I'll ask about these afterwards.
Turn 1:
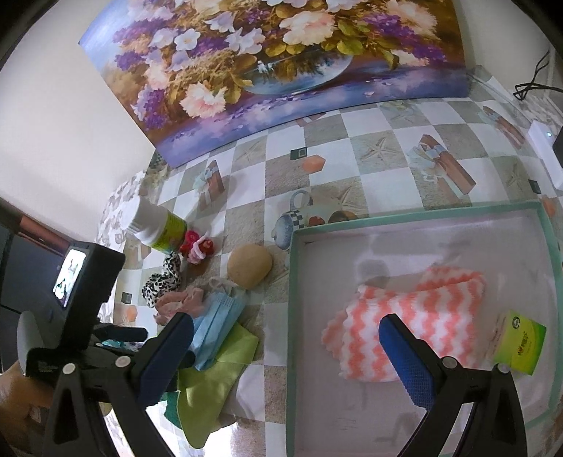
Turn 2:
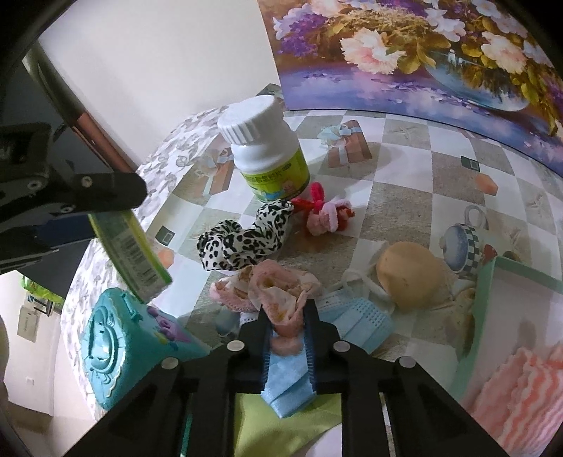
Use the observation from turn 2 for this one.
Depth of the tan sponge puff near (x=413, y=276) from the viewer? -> It's about 0.127 meters away.
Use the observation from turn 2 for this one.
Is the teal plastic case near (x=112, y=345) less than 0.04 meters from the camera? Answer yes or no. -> no
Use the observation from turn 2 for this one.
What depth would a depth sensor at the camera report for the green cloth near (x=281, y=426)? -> Maybe 0.096 meters.
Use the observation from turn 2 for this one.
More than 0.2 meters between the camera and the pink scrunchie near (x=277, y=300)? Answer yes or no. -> no
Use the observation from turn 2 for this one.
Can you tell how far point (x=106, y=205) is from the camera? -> Its depth is about 0.069 meters.
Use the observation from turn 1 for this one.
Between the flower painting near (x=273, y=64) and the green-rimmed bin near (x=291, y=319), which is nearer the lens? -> Going with the green-rimmed bin.
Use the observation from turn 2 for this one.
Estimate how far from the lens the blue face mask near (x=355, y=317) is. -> The depth is 0.118 meters.
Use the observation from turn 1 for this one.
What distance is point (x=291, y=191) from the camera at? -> It's 0.274 meters away.
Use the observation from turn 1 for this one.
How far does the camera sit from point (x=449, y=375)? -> Roughly 0.049 meters from the viewpoint.
